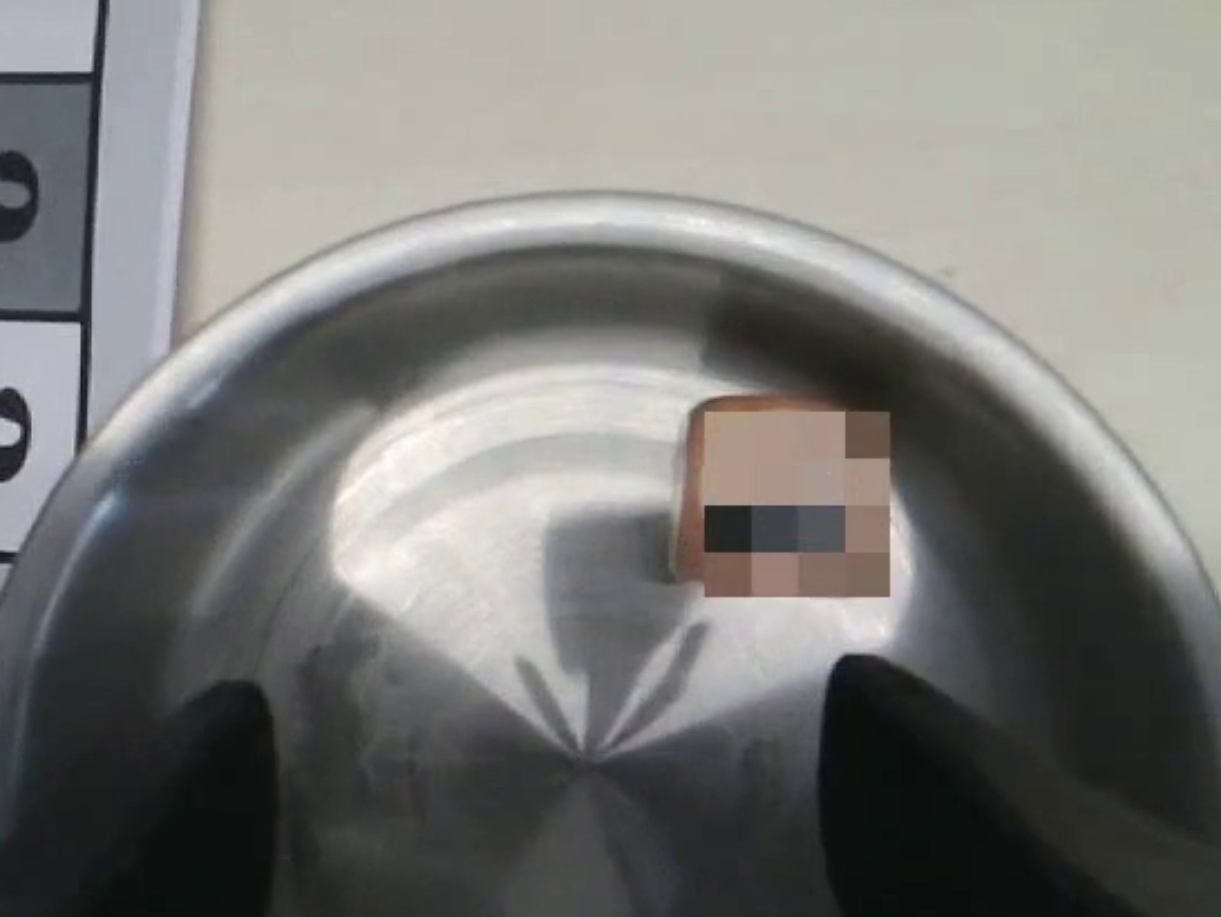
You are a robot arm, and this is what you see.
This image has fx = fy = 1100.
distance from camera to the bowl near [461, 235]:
6 inches
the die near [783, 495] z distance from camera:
6 inches
